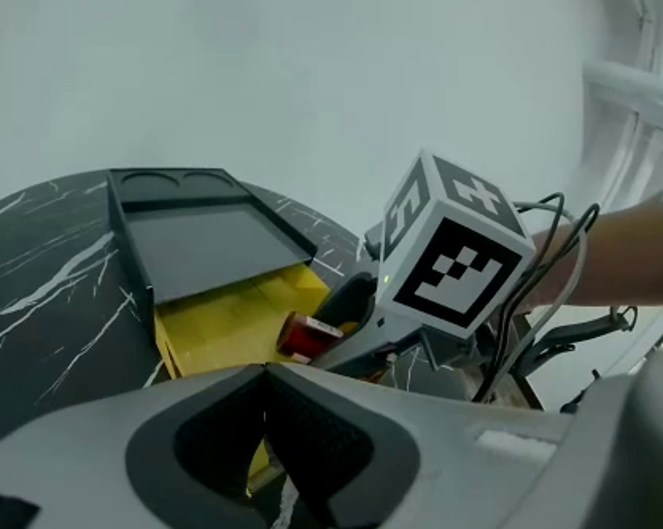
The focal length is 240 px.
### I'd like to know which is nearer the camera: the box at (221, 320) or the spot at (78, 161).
box at (221, 320)

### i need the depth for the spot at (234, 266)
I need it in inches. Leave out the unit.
9.9

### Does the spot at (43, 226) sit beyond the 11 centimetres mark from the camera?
Yes.

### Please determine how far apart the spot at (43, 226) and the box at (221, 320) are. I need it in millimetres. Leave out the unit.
326

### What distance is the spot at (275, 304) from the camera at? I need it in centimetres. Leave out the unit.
30.4

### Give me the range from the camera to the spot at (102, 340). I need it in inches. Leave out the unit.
6.5

